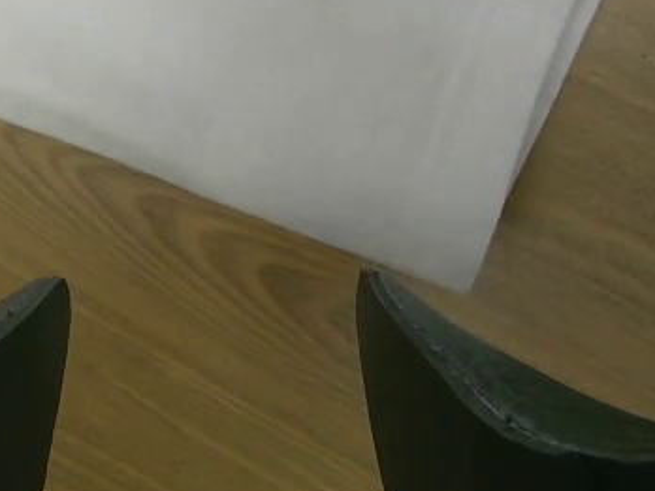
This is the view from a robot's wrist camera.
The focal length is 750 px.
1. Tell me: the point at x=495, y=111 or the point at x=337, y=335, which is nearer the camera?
point at x=495, y=111
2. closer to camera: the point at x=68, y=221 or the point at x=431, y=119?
point at x=431, y=119
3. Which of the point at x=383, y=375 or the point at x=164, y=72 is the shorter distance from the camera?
point at x=383, y=375
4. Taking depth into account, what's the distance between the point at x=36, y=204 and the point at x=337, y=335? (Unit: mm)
101
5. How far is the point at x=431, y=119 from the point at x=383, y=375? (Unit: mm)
85
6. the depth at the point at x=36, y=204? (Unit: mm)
223
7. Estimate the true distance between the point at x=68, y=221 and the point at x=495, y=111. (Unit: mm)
129
